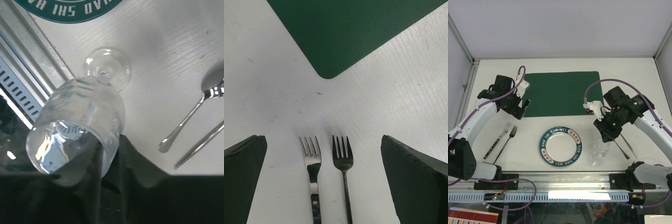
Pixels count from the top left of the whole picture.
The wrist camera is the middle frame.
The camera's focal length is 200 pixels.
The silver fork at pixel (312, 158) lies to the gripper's left.
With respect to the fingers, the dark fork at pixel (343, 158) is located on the right.
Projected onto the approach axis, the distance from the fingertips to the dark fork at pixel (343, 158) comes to 0.05 meters.
